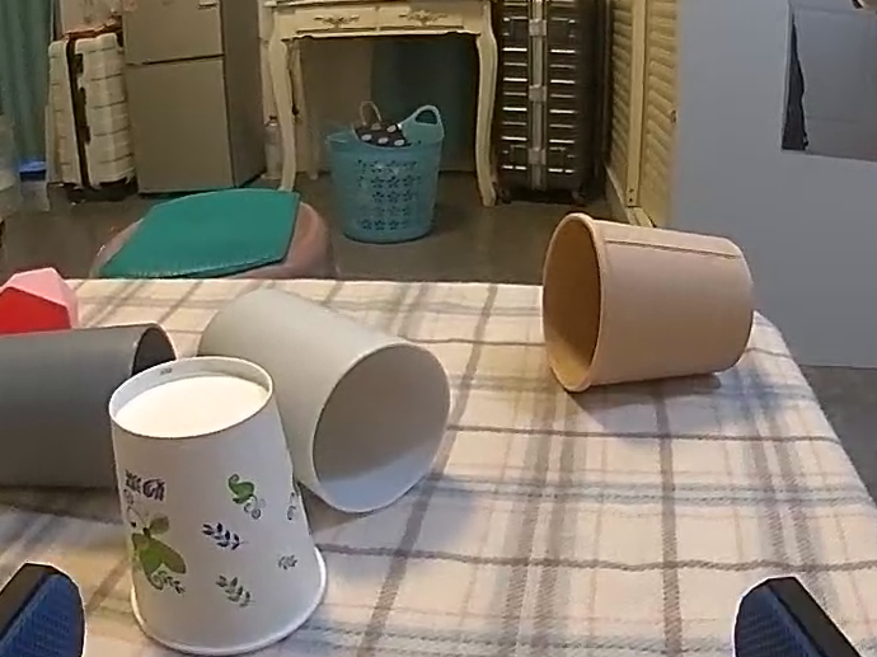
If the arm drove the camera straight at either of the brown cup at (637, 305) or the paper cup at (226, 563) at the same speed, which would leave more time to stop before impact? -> the brown cup
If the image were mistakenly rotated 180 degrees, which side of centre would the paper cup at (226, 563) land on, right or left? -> right
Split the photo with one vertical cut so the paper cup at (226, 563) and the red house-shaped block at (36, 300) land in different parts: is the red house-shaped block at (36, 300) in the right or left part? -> left
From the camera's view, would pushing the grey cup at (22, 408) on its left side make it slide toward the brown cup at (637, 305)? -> yes
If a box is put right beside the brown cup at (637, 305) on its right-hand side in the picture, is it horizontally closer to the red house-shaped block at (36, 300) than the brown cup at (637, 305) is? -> no
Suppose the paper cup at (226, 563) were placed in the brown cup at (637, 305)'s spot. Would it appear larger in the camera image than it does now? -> no
